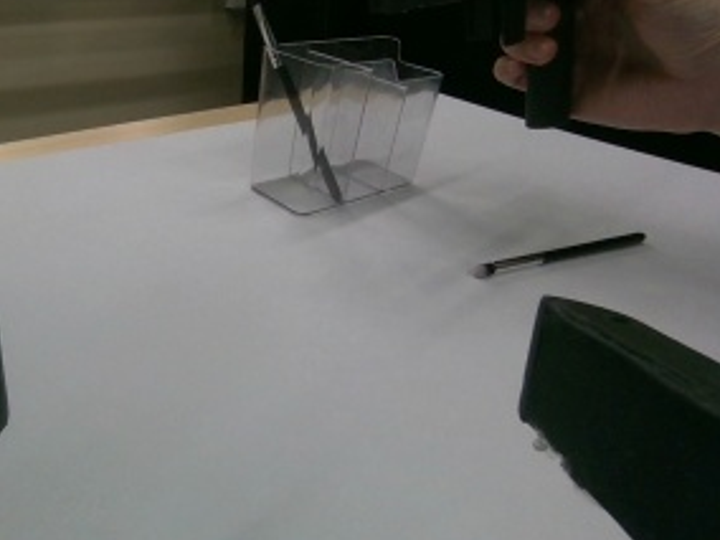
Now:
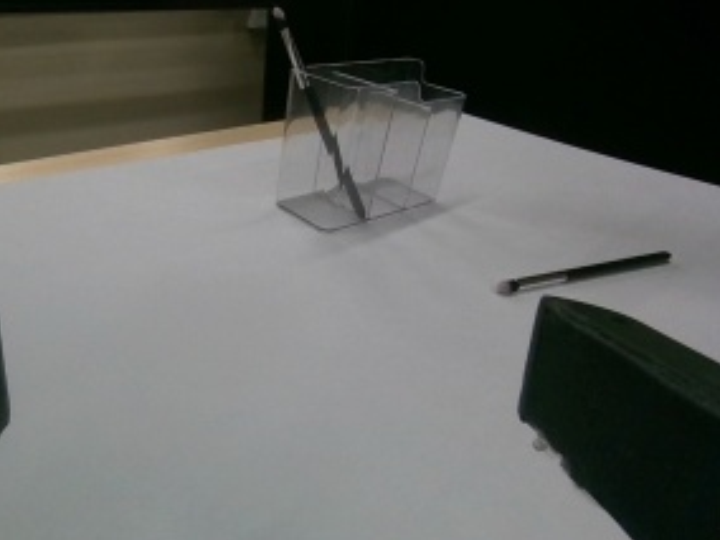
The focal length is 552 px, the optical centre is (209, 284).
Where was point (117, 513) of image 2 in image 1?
[83, 514]
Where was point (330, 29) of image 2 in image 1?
[309, 8]
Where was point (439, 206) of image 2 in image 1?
[416, 188]
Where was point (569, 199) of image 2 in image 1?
[545, 180]
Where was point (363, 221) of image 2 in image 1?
[340, 204]
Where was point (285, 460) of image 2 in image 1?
[257, 453]
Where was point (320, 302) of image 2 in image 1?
[295, 289]
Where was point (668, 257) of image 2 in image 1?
[642, 238]
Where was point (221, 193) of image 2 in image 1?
[195, 177]
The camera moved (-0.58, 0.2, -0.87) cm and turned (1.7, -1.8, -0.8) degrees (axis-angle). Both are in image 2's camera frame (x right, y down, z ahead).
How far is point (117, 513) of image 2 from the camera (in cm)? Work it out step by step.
Match in image 1: (83, 514)
Lens distortion: small
Corrected for the turn = (83, 514) rotated by (-1.7, 1.8, 0.8) degrees = (96, 530)
Disparity in x = 96 - 117 = -21 px
Pixels from centre = 96 - 209 = -113 px
Depth = (focal length * move right - pixels from centre * move ahead) / disparity = (552 * (-0.58) - (-113) * (-0.87)) / (-21) = (-320.16 - 98.31) / (-21) = -418.47 / (-21) = 19.9 cm
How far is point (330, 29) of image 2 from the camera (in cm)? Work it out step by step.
Match in image 1: (309, 8)
Lens distortion: small
Corrected for the turn = (309, 8) rotated by (-1.7, 1.8, 0.8) degrees = (329, 28)
Disparity in x = 329 - 330 = -1 px, too small to triangulate
Estimated depth: about 138.9 cm
